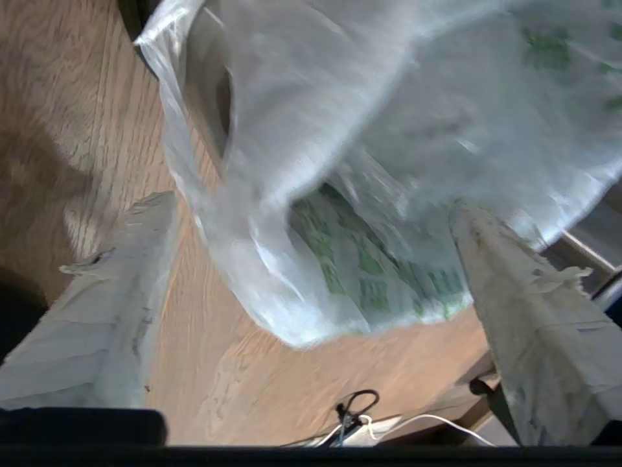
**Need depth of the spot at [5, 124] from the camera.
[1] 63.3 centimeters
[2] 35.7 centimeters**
2

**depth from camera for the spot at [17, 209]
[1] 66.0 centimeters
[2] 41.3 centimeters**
2

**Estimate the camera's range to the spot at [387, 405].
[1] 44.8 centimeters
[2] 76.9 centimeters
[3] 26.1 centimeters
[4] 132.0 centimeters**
4

